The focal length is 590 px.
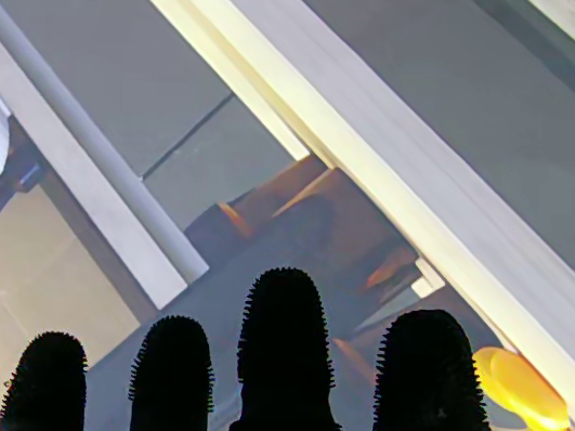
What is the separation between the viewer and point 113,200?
0.408 metres

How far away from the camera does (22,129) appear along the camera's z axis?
0.426 metres

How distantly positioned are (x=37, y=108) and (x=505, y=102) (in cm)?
31.0

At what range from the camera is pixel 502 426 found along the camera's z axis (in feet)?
1.161

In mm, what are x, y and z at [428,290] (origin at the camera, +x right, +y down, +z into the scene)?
(79, 45, 373)

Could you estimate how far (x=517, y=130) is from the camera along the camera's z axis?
1.273 ft

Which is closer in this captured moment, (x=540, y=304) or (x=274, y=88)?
(x=540, y=304)

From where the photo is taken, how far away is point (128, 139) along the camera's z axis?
41.5 cm

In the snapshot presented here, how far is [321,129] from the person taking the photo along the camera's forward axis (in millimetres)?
398

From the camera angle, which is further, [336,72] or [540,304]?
[336,72]

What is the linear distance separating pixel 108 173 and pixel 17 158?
0.078 m

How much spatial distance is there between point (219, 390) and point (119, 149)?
0.594 ft

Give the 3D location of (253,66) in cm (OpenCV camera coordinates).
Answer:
(-2.5, -9.8, 41.2)

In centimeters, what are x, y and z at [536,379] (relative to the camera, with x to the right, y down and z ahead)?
(13.3, 9.1, 35.9)

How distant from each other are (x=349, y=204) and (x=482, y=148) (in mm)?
79

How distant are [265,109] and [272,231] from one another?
0.263ft

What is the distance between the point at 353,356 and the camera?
36.9 cm

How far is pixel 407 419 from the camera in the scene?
4.58 inches

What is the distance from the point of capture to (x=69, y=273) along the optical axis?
1.322 feet

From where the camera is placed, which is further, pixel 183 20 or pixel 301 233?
pixel 183 20

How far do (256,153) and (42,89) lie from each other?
6.81 inches
